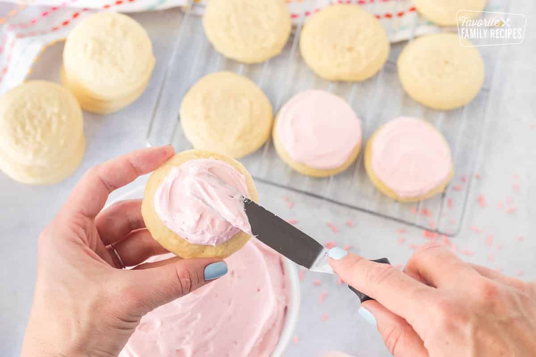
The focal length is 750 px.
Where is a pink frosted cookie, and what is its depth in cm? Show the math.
Position in the image: (317, 133)
Edges: (279, 112), (356, 155)
Apparent span = sqrt((356 - 279)**2 + (155 - 112)**2) = 88 px
True span ~ 6.9 cm
Distance = focal length * true span / apparent span = 750 * 6.9 / 88 = 58.8 cm
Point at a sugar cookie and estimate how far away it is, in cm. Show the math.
Position in the image: (190, 211)
Edges: (190, 150), (201, 257)
Apparent span = sqrt((201 - 190)**2 + (257 - 150)**2) = 108 px
True span ~ 6.1 cm
Distance = focal length * true span / apparent span = 750 * 6.1 / 108 = 42.4 cm
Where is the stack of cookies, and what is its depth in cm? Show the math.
Position in the image: (107, 62)
Edges: (93, 112), (120, 14)
Apparent span = sqrt((120 - 93)**2 + (112 - 14)**2) = 102 px
True span ~ 7.8 cm
Distance = focal length * true span / apparent span = 750 * 7.8 / 102 = 57.4 cm
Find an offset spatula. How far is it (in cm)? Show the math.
Position in the image: (284, 235)
Edges: (207, 177), (369, 298)
Apparent span = sqrt((369 - 207)**2 + (298 - 177)**2) = 202 px
True span ~ 11.5 cm
Distance = focal length * true span / apparent span = 750 * 11.5 / 202 = 42.7 cm
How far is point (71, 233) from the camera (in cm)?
43.5
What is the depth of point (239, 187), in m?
0.43
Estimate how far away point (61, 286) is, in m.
0.41
